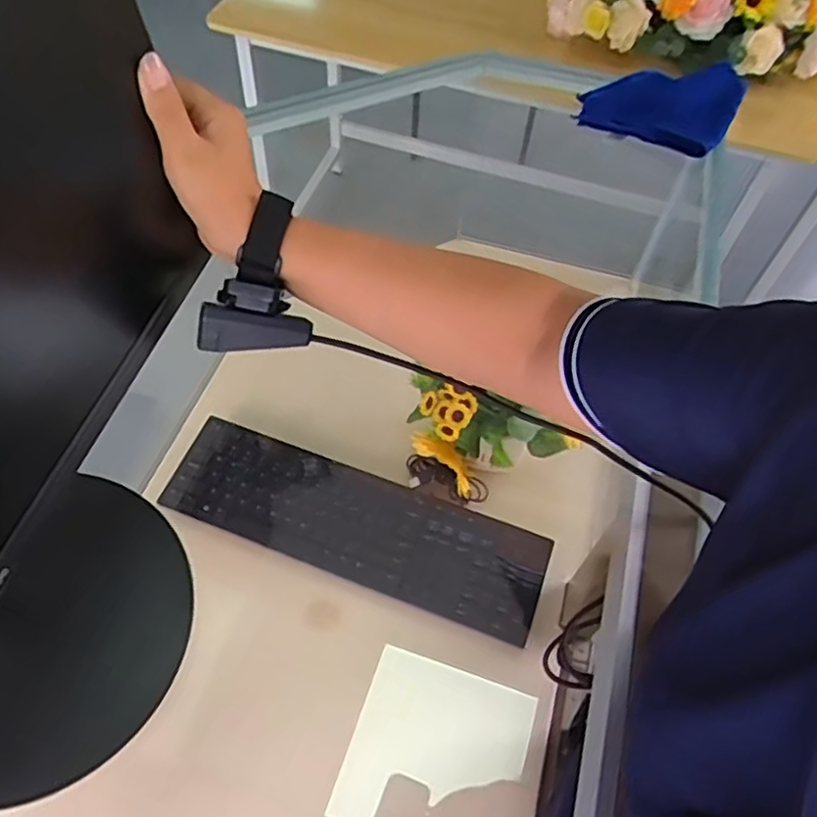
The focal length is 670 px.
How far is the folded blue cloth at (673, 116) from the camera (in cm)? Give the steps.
Edge pixels: (576, 118), (742, 102)
True span ~ 18.5 cm
Span in the image = sqrt((742 - 576)**2 + (118 - 102)**2) = 167 px
Distance from the camera = focal length * true span / span in the image = 670 * 18.5 / 167 = 74.2 cm
